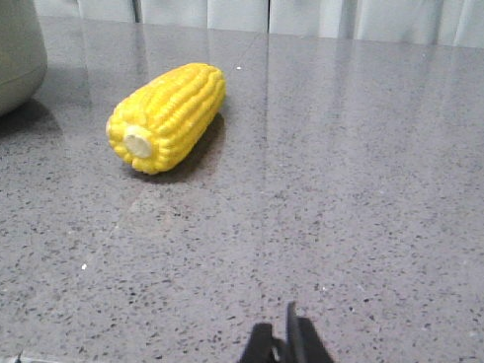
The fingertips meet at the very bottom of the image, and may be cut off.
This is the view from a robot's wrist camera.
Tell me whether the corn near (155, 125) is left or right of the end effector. left
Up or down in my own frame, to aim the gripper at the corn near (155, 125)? up
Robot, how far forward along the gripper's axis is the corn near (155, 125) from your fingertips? 0.195 metres
